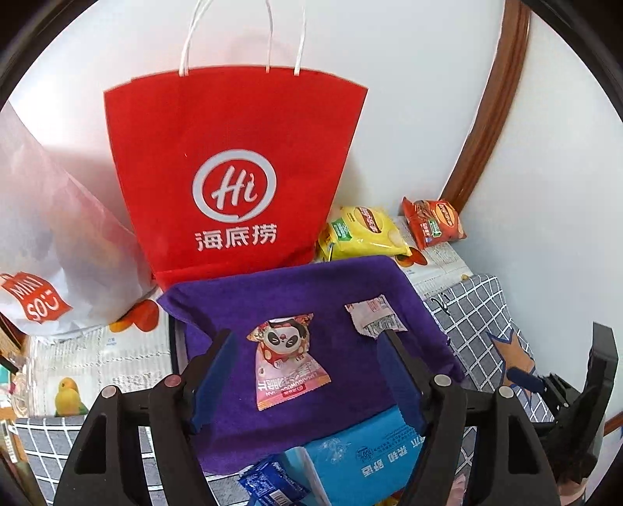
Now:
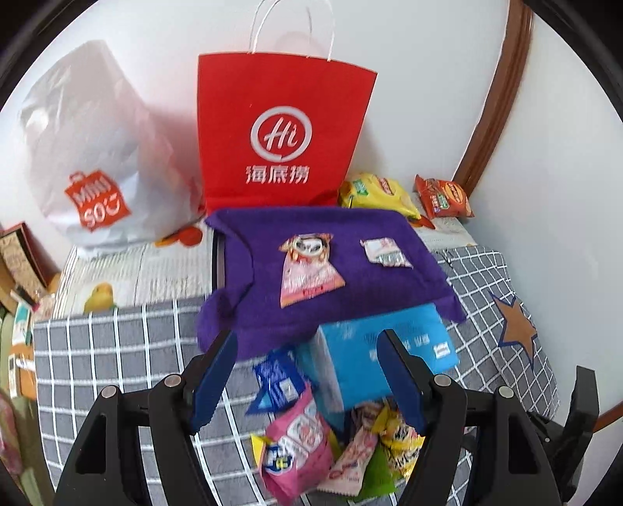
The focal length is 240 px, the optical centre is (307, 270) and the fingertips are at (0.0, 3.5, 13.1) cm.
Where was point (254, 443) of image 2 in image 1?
out of view
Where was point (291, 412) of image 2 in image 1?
out of view
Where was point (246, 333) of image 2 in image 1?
[221, 459]
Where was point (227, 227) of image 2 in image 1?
[183, 311]
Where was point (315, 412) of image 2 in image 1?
out of view
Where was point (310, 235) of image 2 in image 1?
[285, 320]
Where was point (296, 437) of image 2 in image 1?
out of view
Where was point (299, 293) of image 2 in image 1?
[277, 394]
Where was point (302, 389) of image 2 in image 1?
[294, 497]
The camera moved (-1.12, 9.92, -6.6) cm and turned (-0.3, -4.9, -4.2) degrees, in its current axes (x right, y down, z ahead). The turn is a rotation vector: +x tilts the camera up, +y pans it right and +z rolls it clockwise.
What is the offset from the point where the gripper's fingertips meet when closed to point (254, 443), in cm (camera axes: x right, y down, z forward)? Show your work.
In image 1: out of view, so can't triangulate
Depth ≈ 14.4 cm
Right of the camera ≈ -4.0 cm
Down from the camera ≈ 13.1 cm
Offset = (right, down, depth) - fingertips = (-4.0, 13.1, 14.4) - (0.0, 3.5, 13.1) = (-4.0, 9.6, 1.3) cm
Between the fingers? no
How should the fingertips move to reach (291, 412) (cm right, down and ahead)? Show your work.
In image 1: out of view, so can't triangulate
Depth ≈ 16.6 cm
Right of the camera ≈ -1.3 cm
Down from the camera ≈ 11.3 cm
Offset = (right, down, depth) - fingertips = (-1.3, 11.3, 16.6) - (0.0, 3.5, 13.1) = (-1.3, 7.8, 3.5) cm
Between the fingers? no
